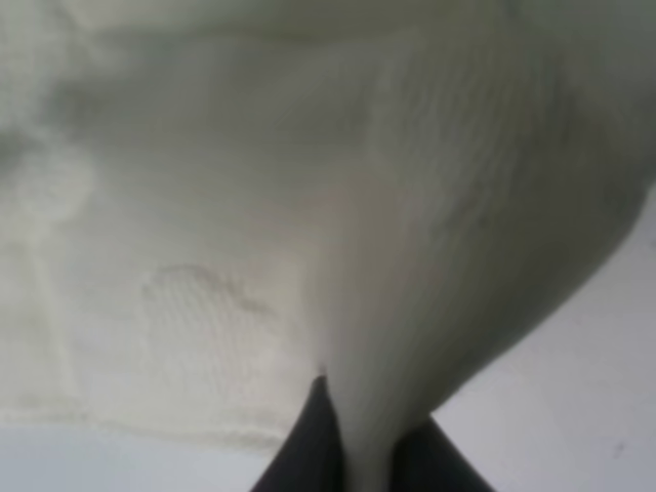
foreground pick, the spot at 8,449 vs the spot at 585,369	The spot at 585,369.
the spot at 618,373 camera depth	13.6 centimetres.
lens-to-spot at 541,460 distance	14.8 centimetres.
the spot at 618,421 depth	14.1 centimetres.
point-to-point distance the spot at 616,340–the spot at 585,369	0.9 centimetres.
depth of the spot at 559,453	14.6 centimetres.
